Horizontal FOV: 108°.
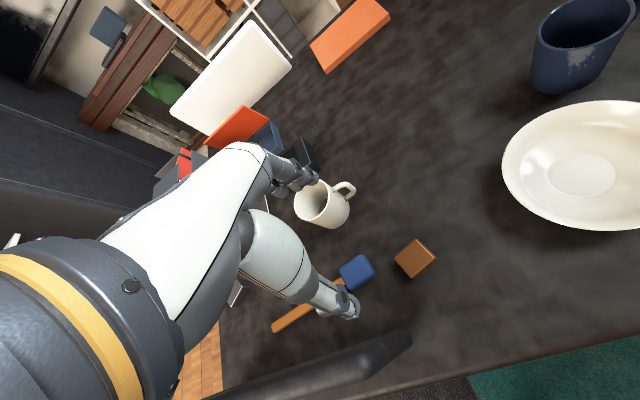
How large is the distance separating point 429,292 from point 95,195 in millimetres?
2556

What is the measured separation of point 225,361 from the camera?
1.954ft

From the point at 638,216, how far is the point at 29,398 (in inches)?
19.34

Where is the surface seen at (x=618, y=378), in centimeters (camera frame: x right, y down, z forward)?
(88.9, 53.2, 70.0)

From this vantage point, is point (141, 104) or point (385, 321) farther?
point (141, 104)

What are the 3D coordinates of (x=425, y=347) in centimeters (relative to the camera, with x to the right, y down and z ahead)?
(17.0, 23.7, 37.8)

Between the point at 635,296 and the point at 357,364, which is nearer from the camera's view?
the point at 357,364

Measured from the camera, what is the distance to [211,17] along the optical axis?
1729mm

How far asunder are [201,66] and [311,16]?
116.2 cm

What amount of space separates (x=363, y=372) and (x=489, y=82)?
1.748 feet

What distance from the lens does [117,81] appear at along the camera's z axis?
6.457ft

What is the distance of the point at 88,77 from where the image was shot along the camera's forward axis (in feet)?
7.405

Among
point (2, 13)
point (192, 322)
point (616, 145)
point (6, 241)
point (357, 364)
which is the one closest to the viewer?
point (192, 322)

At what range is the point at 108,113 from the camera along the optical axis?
2131mm

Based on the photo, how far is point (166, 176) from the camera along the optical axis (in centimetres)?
73.0

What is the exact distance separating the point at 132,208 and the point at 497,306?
264.1 cm

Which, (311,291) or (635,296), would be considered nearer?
(311,291)

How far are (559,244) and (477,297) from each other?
0.132 m

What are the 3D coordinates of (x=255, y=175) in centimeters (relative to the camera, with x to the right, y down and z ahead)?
(-3.2, -1.2, 11.6)

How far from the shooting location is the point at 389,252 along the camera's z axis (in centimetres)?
45.5

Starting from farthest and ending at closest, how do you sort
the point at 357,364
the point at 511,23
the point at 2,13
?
the point at 2,13, the point at 511,23, the point at 357,364

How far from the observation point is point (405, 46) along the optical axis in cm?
58.8

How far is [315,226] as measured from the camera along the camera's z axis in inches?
22.46
